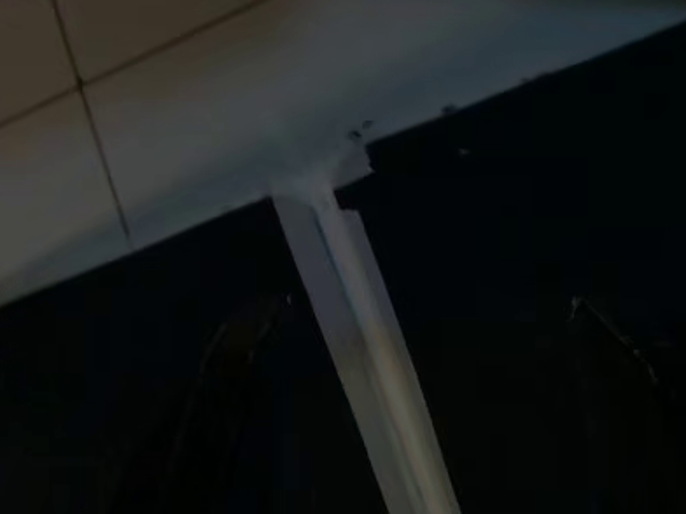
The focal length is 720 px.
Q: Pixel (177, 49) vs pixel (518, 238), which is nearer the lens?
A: pixel (518, 238)
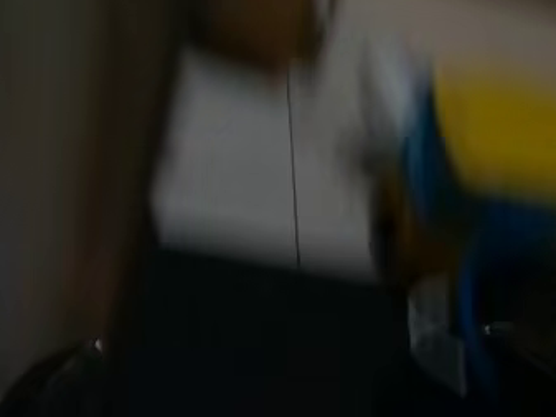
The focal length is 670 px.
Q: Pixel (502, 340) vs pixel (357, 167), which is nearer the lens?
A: pixel (502, 340)
